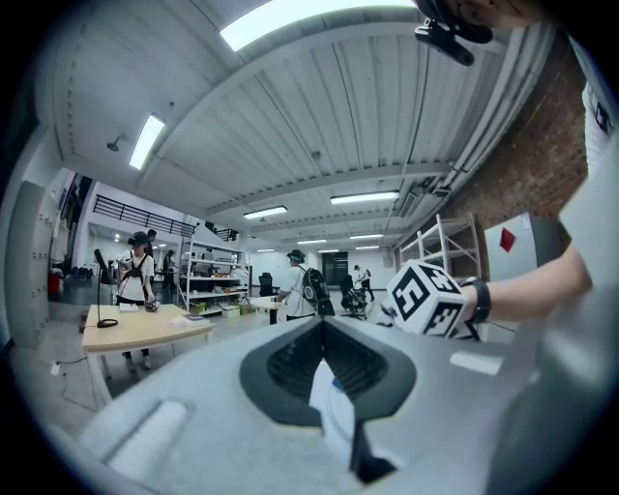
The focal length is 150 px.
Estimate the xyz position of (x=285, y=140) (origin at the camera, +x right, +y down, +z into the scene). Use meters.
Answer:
(-0.364, -1.297, 1.578)

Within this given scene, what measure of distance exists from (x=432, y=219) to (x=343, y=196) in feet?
8.12

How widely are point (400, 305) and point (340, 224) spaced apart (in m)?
4.15

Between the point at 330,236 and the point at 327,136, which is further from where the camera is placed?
the point at 330,236

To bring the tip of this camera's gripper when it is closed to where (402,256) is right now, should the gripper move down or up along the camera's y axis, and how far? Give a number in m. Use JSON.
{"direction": "down", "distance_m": 0.330}

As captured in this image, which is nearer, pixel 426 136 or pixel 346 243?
pixel 426 136

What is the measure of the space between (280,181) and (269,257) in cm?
308.2

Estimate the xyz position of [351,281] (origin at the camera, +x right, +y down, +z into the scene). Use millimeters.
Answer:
(877, 906, 3355)

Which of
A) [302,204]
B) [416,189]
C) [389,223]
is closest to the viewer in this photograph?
[416,189]

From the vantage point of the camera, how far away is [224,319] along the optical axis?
2.82 meters

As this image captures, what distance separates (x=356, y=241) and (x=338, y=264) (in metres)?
0.95

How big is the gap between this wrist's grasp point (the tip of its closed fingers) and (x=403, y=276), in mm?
126

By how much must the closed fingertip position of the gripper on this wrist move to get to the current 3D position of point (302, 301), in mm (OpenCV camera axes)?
(-154, 609, 1500)

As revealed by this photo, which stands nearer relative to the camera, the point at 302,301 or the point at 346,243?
the point at 302,301

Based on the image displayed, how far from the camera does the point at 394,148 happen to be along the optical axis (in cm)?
162.0

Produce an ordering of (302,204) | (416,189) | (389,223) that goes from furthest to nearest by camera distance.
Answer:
1. (389,223)
2. (302,204)
3. (416,189)

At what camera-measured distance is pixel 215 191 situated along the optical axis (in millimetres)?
2583

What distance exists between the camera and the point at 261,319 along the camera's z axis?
3192mm

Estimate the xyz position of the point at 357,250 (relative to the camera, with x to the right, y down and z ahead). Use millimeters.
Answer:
(1426, 231, 4759)

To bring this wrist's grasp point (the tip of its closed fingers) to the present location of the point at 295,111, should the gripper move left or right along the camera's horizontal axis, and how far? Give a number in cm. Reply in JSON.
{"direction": "left", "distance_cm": 20.9}

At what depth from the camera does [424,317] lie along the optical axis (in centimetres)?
12.0

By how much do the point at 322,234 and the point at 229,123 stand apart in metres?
3.72

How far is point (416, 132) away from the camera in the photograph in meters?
1.30

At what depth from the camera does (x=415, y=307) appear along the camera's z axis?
5.34 inches

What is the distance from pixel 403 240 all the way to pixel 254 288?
5179 millimetres

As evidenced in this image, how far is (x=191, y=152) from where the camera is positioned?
1.49m

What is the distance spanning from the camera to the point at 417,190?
226.7 centimetres
